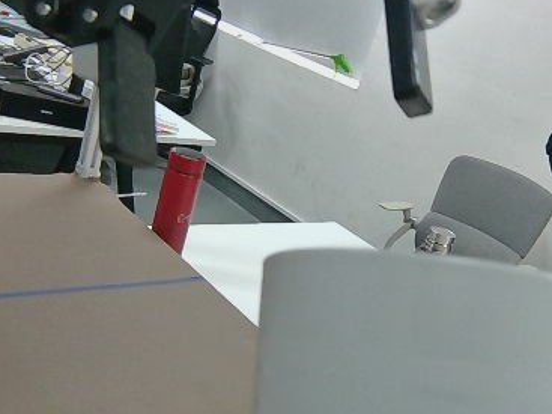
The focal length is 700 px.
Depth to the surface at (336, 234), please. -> 173.2 cm
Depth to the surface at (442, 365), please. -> 10.8 cm
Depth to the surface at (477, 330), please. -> 10.8 cm
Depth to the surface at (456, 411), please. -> 10.8 cm
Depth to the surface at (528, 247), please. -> 241.9 cm
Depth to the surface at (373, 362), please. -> 11.1 cm
